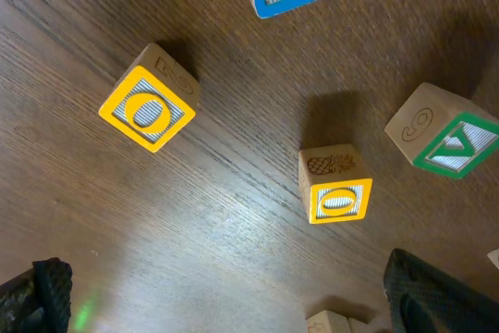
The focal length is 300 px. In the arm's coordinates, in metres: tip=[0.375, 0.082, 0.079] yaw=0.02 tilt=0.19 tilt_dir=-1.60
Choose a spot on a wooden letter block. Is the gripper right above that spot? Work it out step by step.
Wooden letter block: at (334, 177)
Spot straight below the gripper: (218, 131)
Error right in the picture ≈ 0.058 m
Error up in the picture ≈ -0.009 m
Picture right, in the arm's axes = (cos(yaw), sin(yaw)) = (cos(0.02), sin(0.02)) = (1.000, 0.020)
Picture up, in the arm's axes = (-sin(yaw), cos(yaw)) = (-0.020, 1.000)
Move = error right · picture right + error up · picture up = 0.058 · (1.000, 0.020) + (-0.009) · (-0.020, 1.000) = (0.058, -0.008) m
New position = tip + move = (0.375, 0.082) + (0.058, -0.008) = (0.433, 0.074) m
Distance to move = √(0.058² + (-0.008)²) = 0.059 m
Lined up (within 0.02 m)? 0.059 ≥ 0.02, so no
